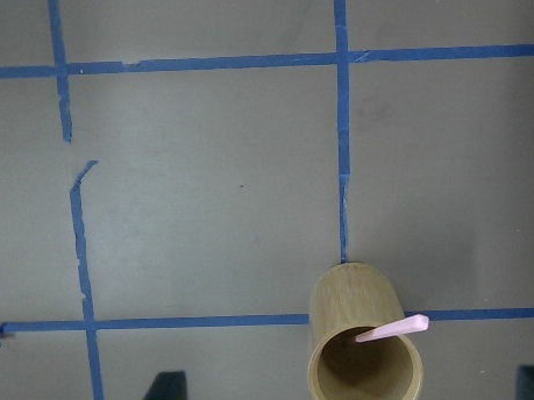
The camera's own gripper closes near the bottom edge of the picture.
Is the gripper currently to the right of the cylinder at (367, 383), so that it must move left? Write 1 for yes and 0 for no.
0

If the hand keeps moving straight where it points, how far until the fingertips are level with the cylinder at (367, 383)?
~25.5 cm

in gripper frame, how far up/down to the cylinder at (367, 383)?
12.2 cm down

